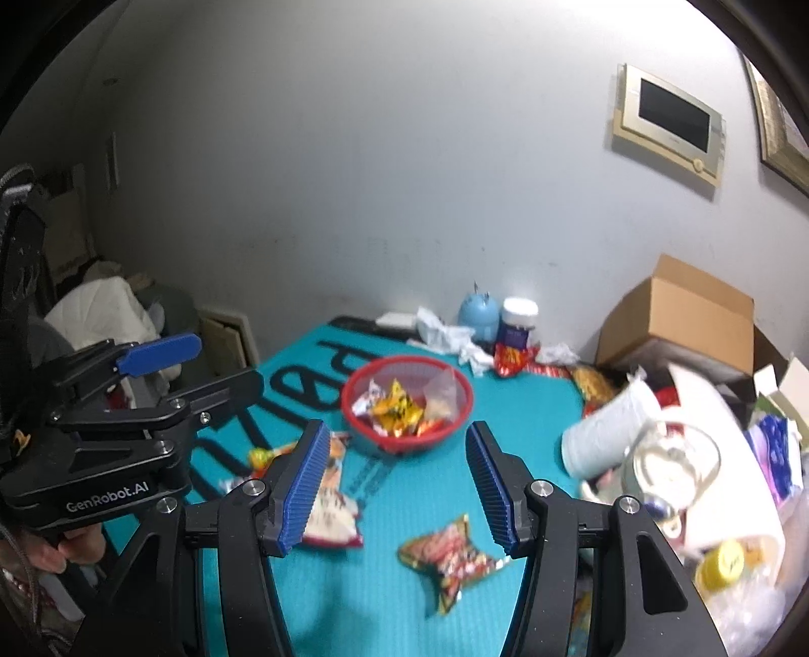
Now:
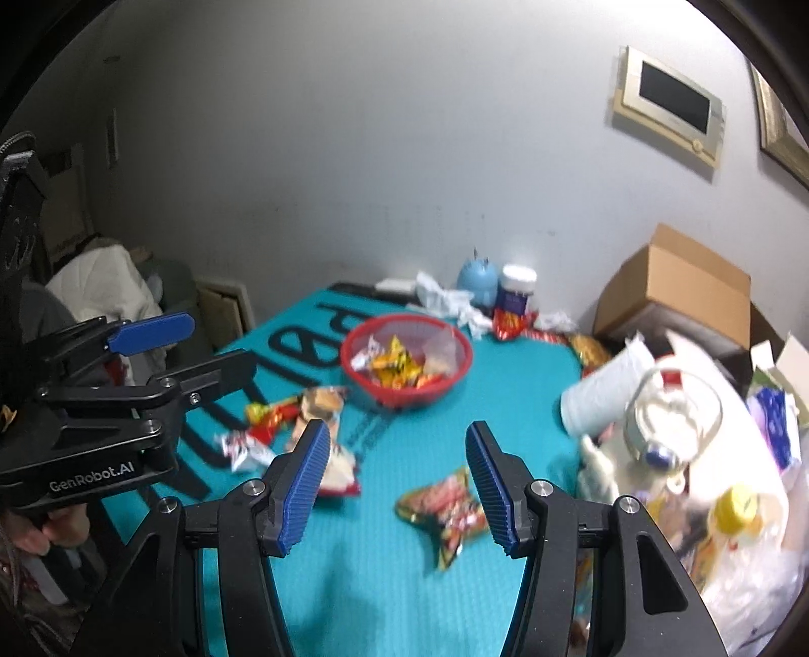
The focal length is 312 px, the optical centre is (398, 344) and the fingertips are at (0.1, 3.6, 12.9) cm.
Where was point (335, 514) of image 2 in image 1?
[339, 561]
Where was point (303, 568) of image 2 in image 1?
[308, 601]
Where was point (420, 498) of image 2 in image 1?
[421, 546]
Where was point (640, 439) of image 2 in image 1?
[637, 489]
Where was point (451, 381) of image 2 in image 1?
[452, 427]
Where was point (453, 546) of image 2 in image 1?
[452, 593]
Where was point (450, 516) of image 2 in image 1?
[450, 565]
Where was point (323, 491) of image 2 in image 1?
[326, 542]
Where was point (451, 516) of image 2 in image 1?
[450, 565]
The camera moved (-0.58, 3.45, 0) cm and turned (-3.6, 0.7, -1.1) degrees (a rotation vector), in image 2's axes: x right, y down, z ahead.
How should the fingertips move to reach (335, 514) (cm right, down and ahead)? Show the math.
In image 1: (339, 561)
Lens distortion: too large to triangulate
Estimated depth: about 28.1 cm
Right of the camera: about -6.4 cm
Down from the camera: about 17.4 cm
From the fingertips = (right, down, depth) - fingertips = (-6.4, 17.4, 28.1) - (0.1, 3.6, 12.9) = (-6.5, 13.8, 15.2) cm
Between the fingers? no
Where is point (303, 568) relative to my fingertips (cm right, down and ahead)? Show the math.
In image 1: (308, 601)
Lens distortion: too large to triangulate
Estimated depth: about 22.7 cm
Right of the camera: about -8.9 cm
Down from the camera: about 21.1 cm
From the fingertips = (right, down, depth) - fingertips = (-8.9, 21.1, 22.7) - (0.1, 3.6, 12.9) = (-9.0, 17.5, 9.8) cm
Between the fingers? no
